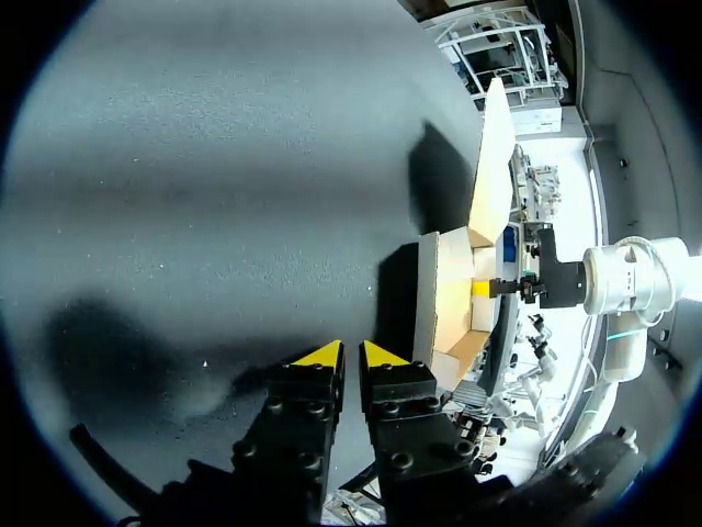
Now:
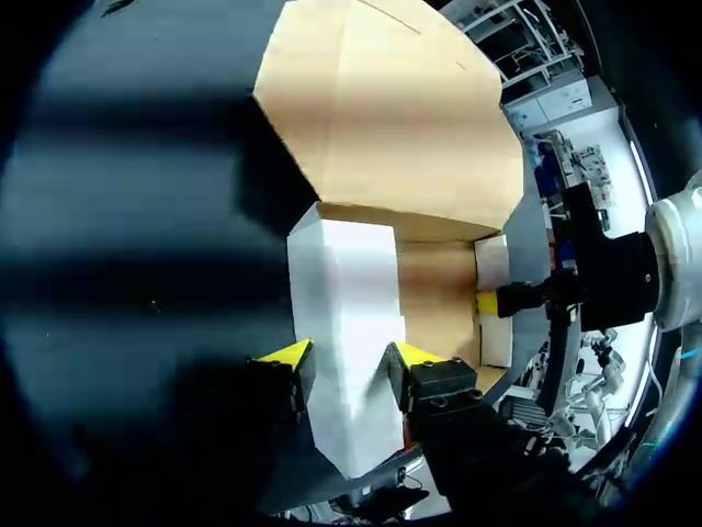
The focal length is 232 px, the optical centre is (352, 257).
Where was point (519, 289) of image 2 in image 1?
[504, 281]
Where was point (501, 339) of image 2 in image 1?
[487, 313]
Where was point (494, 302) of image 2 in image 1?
[486, 288]
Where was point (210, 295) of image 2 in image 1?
[397, 279]
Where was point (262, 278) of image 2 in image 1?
[416, 267]
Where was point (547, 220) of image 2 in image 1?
hidden
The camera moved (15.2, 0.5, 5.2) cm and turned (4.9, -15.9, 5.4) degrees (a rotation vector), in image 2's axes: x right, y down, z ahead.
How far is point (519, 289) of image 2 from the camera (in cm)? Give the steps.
Match in image 1: (504, 281)
Lens distortion: too large to triangulate
Depth by eye: about 15.8 cm
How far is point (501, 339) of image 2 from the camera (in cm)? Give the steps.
Match in image 1: (487, 313)
Lens distortion: too large to triangulate
Depth by eye: about 18.4 cm
